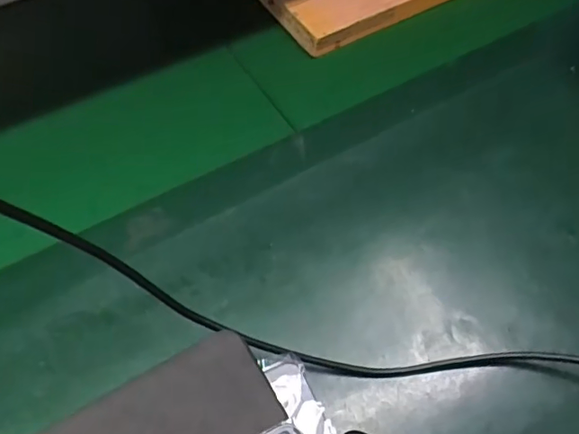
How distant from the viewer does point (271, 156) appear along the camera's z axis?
1.352 feet

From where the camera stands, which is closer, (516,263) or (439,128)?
(516,263)

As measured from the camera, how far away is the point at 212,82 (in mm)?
472

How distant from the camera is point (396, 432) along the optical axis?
0.317 meters

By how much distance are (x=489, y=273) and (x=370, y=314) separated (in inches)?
3.84

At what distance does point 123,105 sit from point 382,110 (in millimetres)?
229

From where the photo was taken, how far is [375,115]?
1.457ft

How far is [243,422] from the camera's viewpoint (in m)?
0.227

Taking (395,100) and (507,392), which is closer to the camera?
(507,392)

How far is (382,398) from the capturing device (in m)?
0.326

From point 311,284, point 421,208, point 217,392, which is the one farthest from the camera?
point 421,208

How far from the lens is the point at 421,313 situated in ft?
1.175

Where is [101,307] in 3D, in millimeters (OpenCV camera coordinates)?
(-127, 61, 342)

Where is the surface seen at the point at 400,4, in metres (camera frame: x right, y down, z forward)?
(0.105, -0.202, 0.496)

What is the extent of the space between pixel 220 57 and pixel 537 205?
0.300 meters

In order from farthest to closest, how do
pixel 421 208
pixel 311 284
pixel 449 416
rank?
pixel 421 208 → pixel 311 284 → pixel 449 416

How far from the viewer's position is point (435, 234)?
1.275 ft

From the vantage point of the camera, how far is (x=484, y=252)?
38.8 centimetres

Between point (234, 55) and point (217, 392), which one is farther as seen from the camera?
point (234, 55)

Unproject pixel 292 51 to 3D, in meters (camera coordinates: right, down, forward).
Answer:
(0.003, -0.157, 0.490)

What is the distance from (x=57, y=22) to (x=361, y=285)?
0.440m

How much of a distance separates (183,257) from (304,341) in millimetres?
104

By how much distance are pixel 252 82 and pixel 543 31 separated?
10.98 inches
